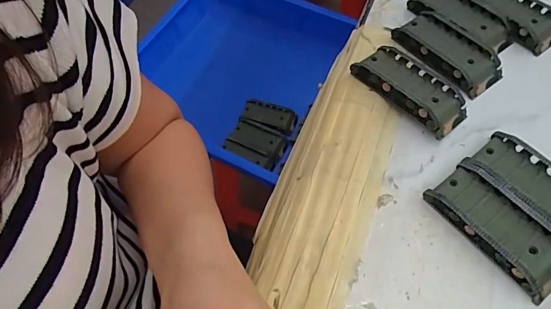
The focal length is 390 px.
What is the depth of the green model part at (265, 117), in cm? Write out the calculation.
Endpoints: (244, 105), (295, 124)
Physical span ≈ 9.7 cm
Span in pixels = √((295 - 244)² + (124 - 105)²) = 54 px
Distance from the camera = focal length × physical span / span in pixels = 390 × 9.7 / 54 = 70.1 cm
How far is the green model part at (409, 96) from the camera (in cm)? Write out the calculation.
Endpoints: (367, 57), (457, 125)
Physical span ≈ 9.8 cm
Span in pixels = √((457 - 367)² + (125 - 57)²) = 113 px
Distance from the camera = focal length × physical span / span in pixels = 390 × 9.8 / 113 = 33.8 cm
